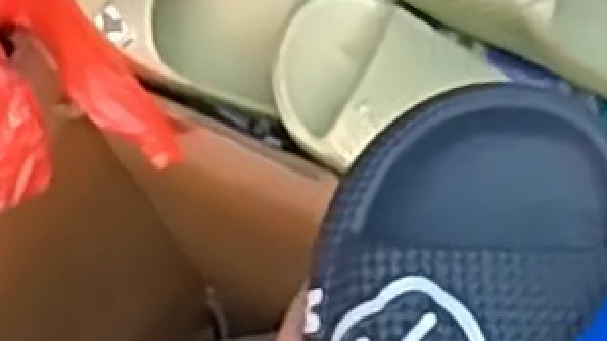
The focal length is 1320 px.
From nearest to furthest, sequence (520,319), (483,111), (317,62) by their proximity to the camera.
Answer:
(520,319)
(483,111)
(317,62)

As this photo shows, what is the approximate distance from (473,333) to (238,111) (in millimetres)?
435

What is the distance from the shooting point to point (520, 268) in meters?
0.413

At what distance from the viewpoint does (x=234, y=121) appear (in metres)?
0.813

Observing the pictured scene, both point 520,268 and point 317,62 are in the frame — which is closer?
point 520,268

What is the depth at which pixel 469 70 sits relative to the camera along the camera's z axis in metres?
0.772

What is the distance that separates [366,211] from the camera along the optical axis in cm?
43.1

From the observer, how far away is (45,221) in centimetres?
121.9

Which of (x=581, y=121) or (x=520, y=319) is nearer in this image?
(x=520, y=319)

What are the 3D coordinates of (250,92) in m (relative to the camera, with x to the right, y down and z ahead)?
(-0.032, -0.047, 0.810)

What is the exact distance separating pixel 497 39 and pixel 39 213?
1.816 feet

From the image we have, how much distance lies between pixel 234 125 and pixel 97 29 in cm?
10.0

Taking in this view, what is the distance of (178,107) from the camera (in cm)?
80.3

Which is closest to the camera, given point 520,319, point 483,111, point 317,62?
point 520,319

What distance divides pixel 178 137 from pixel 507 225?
40.6 cm

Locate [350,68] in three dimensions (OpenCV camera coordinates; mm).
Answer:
(28, -60, 775)

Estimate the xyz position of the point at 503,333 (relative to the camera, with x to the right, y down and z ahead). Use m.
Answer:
(0.060, 0.049, 0.397)

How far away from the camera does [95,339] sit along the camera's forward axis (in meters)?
1.277

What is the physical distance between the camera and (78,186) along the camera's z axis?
1.221 meters

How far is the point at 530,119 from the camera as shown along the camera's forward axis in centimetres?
44.9

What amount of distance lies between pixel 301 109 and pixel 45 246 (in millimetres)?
522

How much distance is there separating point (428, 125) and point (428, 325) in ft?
0.245

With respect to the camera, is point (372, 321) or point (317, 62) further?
point (317, 62)
